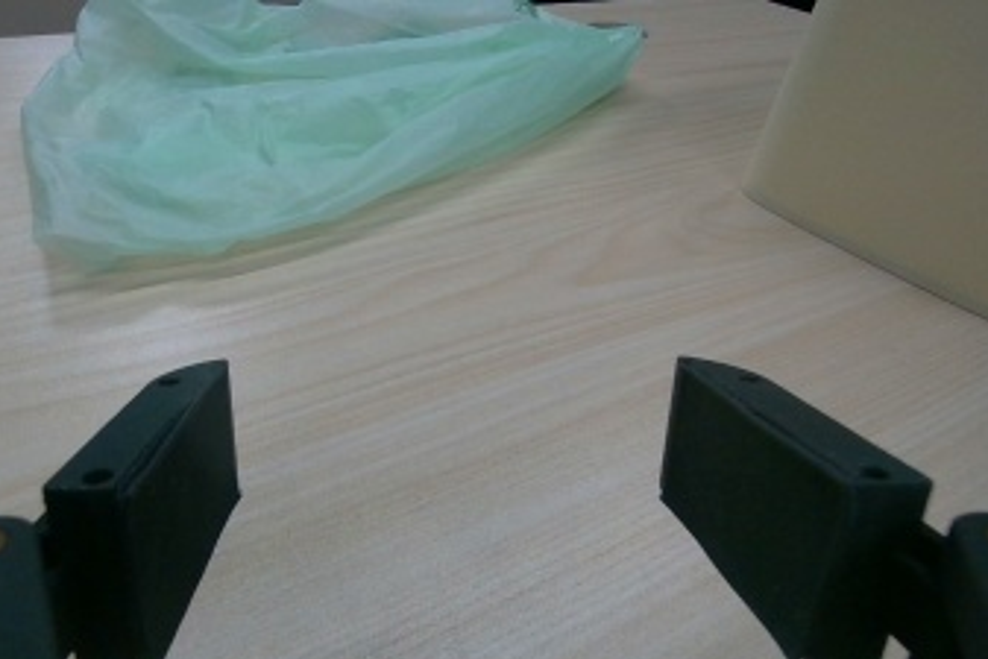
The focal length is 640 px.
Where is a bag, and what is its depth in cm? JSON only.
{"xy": [291, 118], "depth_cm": 28.8}
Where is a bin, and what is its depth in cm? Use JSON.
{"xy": [910, 162], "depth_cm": 24.4}
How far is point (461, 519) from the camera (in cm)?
16.0
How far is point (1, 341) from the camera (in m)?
0.19
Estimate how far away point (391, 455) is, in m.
0.17
